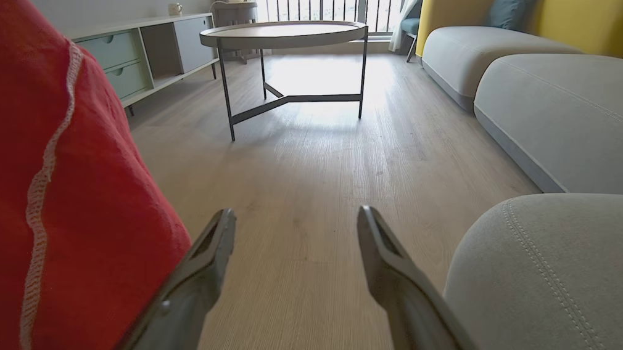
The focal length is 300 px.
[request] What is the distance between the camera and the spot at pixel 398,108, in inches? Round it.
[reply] 67 in, roughly.
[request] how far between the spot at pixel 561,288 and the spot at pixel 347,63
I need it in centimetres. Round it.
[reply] About 271 cm apart.
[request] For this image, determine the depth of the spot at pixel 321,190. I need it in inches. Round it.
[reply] Maybe 41 in.
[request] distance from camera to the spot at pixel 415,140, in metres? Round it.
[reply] Roughly 1.35 m from the viewpoint.
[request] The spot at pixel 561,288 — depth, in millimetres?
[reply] I'd estimate 304 mm.
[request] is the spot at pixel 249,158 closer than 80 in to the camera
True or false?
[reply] True
